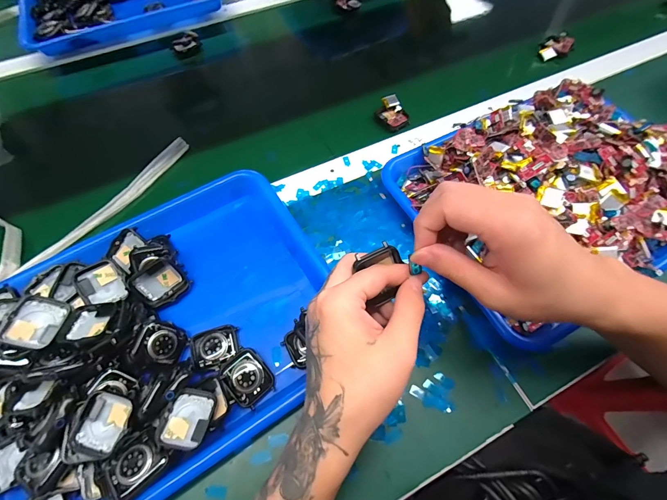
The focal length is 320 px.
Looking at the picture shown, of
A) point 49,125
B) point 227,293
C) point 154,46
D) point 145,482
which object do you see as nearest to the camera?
point 145,482

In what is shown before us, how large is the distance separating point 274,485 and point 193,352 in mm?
150

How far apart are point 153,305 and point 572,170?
439 mm

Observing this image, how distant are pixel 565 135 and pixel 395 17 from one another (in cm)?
60.1

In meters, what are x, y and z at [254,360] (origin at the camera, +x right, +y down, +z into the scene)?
(-0.071, 0.099, 0.289)

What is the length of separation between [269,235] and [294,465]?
0.750 feet

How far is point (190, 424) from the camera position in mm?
260

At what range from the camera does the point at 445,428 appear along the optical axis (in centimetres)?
27.8

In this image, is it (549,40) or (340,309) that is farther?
(549,40)

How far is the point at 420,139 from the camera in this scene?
0.428 meters

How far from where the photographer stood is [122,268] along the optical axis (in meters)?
0.327

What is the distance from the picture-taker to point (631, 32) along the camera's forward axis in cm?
67.9

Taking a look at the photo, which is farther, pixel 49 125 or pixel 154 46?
pixel 49 125

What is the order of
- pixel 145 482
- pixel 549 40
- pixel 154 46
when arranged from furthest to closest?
pixel 154 46
pixel 549 40
pixel 145 482

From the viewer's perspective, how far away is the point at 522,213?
7.23 inches

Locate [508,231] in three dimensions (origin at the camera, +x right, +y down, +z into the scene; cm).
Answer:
(9.9, -1.0, 18.2)

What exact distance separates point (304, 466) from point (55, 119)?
2.832m

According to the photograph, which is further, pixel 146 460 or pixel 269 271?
pixel 269 271

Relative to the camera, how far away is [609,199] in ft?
1.047

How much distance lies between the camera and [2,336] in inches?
10.08

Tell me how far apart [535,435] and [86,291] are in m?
0.502

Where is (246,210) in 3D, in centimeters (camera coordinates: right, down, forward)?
(-10.0, -4.6, 37.0)

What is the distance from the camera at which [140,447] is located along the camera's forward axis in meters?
0.243
